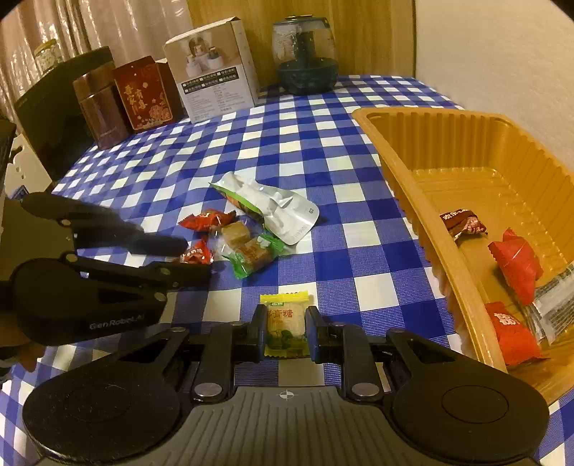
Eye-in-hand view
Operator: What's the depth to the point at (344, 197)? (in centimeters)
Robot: 24.5 centimeters.
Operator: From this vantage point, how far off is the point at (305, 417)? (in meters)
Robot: 0.049 meters.
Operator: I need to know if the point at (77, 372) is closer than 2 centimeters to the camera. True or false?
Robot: False.
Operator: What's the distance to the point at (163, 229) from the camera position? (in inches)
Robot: 10.2 inches.
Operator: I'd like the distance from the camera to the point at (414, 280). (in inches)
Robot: 6.9 inches.
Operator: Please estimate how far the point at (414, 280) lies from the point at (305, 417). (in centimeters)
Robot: 15.4 centimeters.
